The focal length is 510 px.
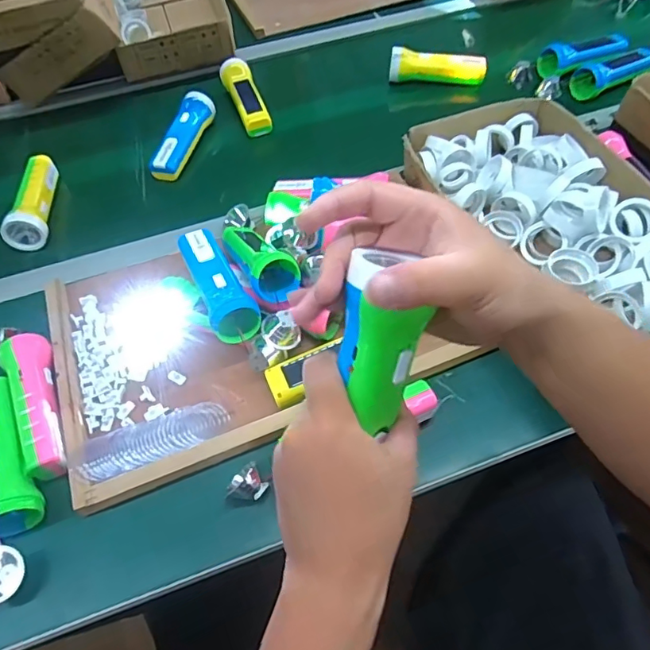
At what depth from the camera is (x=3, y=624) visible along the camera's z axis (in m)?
0.44

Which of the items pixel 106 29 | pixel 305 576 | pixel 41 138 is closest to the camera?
pixel 305 576

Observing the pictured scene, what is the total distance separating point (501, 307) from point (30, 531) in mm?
453

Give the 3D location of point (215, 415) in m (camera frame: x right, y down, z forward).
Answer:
(-0.113, 0.094, 0.528)

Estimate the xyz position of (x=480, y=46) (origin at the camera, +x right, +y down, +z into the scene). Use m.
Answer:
(0.341, -0.612, 1.118)

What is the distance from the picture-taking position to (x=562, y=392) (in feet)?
1.02

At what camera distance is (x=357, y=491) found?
26.7 centimetres

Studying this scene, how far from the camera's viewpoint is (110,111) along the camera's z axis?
1037mm

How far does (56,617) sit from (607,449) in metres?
0.47

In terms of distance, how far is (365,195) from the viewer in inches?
10.58

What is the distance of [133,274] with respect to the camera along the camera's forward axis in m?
0.64

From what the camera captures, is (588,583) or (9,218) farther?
(9,218)

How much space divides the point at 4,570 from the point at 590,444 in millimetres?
493

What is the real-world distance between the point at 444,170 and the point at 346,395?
18.24 inches

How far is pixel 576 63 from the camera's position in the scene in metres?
0.81

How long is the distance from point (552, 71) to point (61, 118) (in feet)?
3.01

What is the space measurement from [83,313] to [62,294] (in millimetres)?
42

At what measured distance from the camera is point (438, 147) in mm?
662

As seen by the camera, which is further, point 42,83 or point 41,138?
point 41,138

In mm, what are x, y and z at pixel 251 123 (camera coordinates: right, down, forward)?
(-117, -321, 812)

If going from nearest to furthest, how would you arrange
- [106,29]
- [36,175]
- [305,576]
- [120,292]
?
1. [305,576]
2. [120,292]
3. [36,175]
4. [106,29]

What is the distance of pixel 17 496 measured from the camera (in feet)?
1.49
